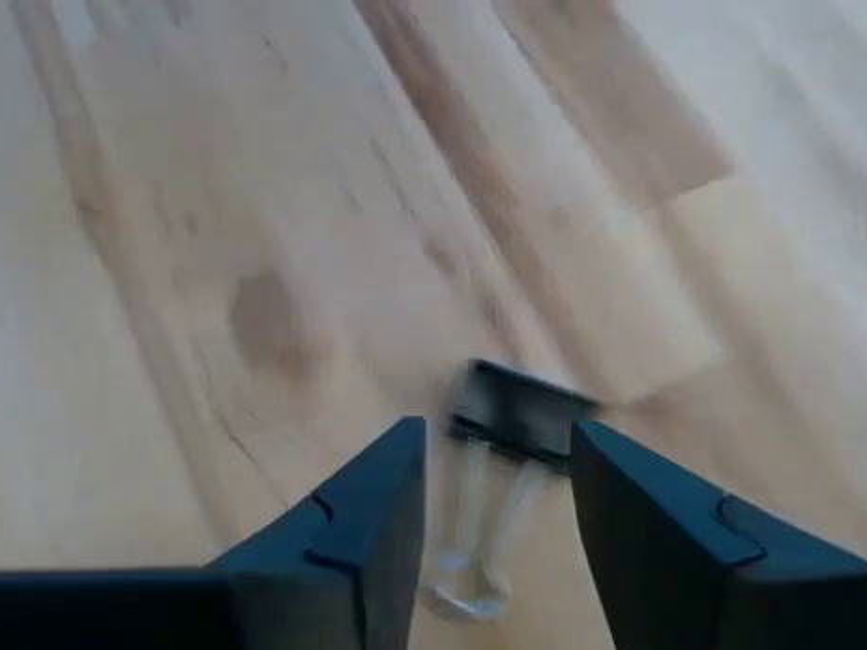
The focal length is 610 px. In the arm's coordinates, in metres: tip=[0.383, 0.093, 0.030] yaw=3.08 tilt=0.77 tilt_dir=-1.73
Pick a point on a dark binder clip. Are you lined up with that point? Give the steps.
Dark binder clip: pixel (521, 407)
Where the gripper would land if lowered vertically: (479, 483)
Offset right in the image ~ 0.011 m
Offset up in the image ~ 0.019 m
Image right, in the arm's axes = (cos(yaw), sin(yaw)) = (cos(3.08), sin(3.08)) = (-0.998, 0.062)
Image up, in the arm's axes = (-sin(yaw), cos(yaw)) = (-0.062, -0.998)
Move = offset right * image right + offset up * image up = 0.011 * (-0.998, 0.062) + 0.019 * (-0.062, -0.998) = (-0.012, -0.018) m
New position = tip + move = (0.383, 0.093) + (-0.012, -0.018) = (0.371, 0.075) m
Length of the move = sqrt((-0.012)**2 + (-0.018)**2) = 0.022 m
Lined up (within 0.02 m)? 0.022 >= 0.02, so no
